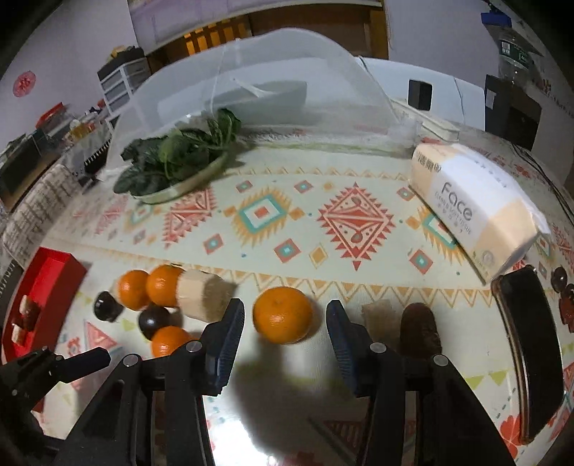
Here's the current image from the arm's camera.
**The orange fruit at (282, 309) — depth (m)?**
roughly 0.117 m

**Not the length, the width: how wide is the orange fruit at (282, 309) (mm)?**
roughly 34 mm

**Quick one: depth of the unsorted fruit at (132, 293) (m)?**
roughly 0.141 m

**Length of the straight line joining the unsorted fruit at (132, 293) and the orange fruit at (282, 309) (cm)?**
roughly 12.1 cm

